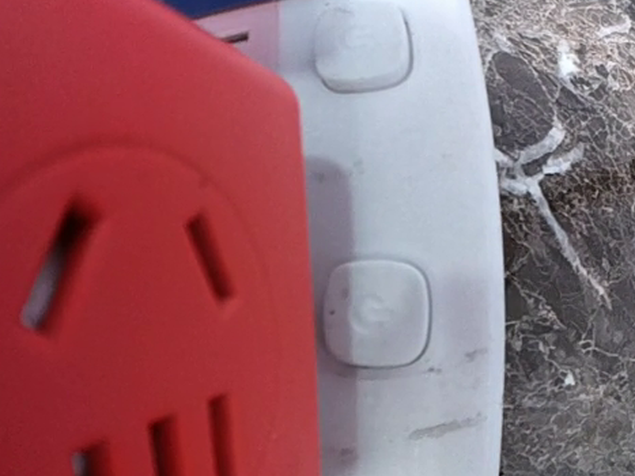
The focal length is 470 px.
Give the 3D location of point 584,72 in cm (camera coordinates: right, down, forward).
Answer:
(8.9, -5.6, 13.2)

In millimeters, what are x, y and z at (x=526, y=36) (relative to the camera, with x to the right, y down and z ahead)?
(68, -65, 131)

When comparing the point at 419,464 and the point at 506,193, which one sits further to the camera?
the point at 506,193

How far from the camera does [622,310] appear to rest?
123 millimetres

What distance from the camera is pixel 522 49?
0.426 ft

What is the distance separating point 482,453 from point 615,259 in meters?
0.094

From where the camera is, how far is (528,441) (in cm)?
11.5

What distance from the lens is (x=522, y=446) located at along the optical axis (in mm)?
115

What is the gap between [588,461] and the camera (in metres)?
0.116

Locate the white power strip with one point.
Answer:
[400, 204]

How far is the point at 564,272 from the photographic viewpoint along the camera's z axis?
0.122 m

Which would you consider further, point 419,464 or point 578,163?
point 578,163

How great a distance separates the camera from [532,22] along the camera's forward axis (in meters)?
0.132

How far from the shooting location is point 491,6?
131 millimetres

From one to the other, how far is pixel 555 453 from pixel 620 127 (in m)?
0.106

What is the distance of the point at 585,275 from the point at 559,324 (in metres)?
0.017
